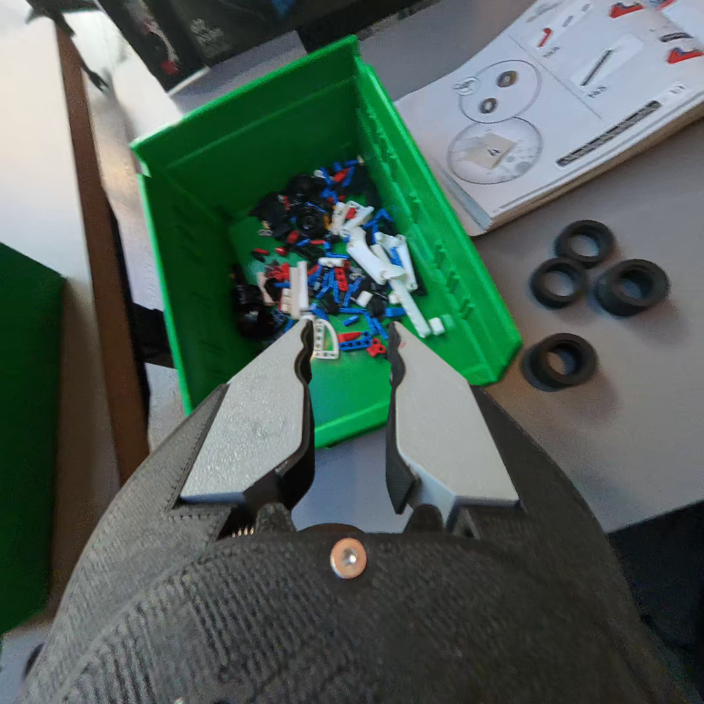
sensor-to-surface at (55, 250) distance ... 28.6 centimeters.
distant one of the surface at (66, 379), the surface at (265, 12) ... The surface at (265, 12).
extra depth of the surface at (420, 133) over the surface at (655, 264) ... 8.3 centimeters.
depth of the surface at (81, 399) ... 24.2 centimeters.
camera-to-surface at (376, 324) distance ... 28.4 centimeters.
